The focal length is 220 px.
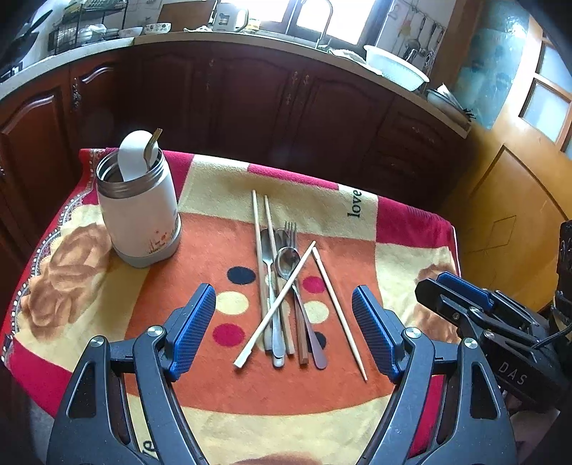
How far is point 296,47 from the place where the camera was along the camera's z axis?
2.077 feet

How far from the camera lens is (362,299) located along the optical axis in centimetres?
10.2

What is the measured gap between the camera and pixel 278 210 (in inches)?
13.89

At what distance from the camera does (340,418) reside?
183mm

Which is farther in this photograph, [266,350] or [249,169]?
[249,169]

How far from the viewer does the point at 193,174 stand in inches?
12.91

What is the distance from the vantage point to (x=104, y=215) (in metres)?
0.188

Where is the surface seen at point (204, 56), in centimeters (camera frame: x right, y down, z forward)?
(-32.9, -74.2, 65.7)

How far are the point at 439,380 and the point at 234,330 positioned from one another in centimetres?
32.2

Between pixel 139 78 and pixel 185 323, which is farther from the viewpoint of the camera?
pixel 139 78

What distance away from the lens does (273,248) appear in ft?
0.996

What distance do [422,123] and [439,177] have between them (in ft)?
1.225

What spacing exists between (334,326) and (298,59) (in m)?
0.919

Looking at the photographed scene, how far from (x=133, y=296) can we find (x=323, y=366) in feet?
0.800

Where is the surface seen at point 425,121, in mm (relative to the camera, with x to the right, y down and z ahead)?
(687, -546, 799)

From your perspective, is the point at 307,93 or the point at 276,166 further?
the point at 276,166

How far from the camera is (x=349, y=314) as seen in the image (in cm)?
28.1

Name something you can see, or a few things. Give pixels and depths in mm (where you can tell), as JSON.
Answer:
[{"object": "white spoon", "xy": [134, 157], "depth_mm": 200}, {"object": "white canister", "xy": [138, 211], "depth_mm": 191}, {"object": "wooden door", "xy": [518, 179]}, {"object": "white basin", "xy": [397, 68], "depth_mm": 699}, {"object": "patterned cloth", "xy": [89, 286]}, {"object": "fork", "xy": [152, 143], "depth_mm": 200}]
